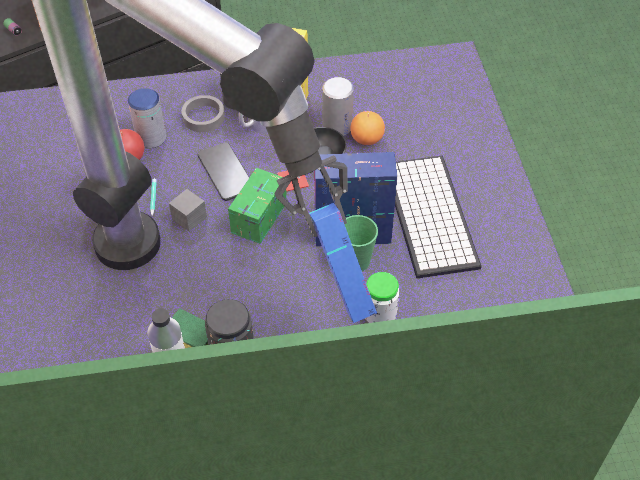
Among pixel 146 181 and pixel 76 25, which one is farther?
pixel 146 181

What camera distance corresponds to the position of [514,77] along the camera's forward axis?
136.00 inches

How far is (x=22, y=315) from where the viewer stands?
1.758m

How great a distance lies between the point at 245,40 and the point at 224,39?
1.20 inches

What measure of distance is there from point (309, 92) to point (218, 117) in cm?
22.8

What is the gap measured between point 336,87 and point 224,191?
32.4 cm

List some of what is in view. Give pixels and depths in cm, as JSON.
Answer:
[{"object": "jar", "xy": [383, 296], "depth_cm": 166.3}, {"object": "box", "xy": [343, 262], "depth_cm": 149.3}]

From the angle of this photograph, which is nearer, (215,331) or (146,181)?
(215,331)

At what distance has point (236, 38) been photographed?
1326 millimetres

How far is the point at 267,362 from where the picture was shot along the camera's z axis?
1.291m

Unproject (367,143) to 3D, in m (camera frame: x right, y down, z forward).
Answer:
(0.102, -0.208, 2.001)

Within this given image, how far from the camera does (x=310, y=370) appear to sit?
4.353 ft

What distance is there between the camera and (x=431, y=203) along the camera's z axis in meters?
1.904

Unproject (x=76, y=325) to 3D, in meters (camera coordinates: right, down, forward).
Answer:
(-0.458, 0.161, 1.744)

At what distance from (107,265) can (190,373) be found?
60.3 cm

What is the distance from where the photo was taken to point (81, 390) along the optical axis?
50.05 inches

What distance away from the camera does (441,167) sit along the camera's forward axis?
1.966m

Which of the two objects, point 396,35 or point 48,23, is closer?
point 48,23
